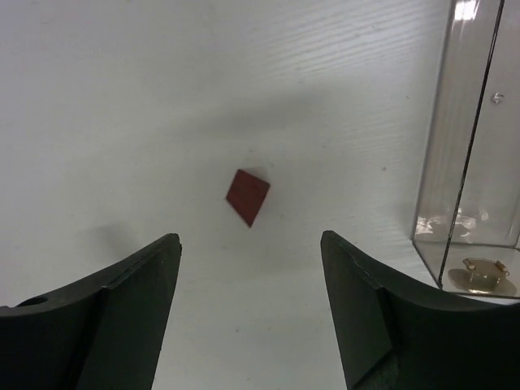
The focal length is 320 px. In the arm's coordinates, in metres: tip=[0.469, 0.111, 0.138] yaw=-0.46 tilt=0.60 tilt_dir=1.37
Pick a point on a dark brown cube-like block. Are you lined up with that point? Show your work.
Dark brown cube-like block: pixel (248, 191)
Going straight down, the gripper lands at: (279, 179)
Offset right in the picture ≈ -0.024 m
Offset up in the picture ≈ -0.008 m
Picture right, in the arm's axes = (cos(yaw), sin(yaw)) = (cos(-0.46), sin(-0.46)) = (0.896, -0.444)
Picture up, in the arm's axes = (-sin(yaw), cos(yaw)) = (0.444, 0.896)
Move = offset right × picture right + offset up × picture up = -0.024 × (0.896, -0.444) + (-0.008) × (0.444, 0.896) = (-0.025, 0.003) m
New position = tip + move = (0.469, 0.111) + (-0.025, 0.003) = (0.444, 0.114) m
Length of the move = √((-0.025)² + 0.003²) = 0.025 m
Lined up (within 0.02 m)? 0.025 ≥ 0.02, so no
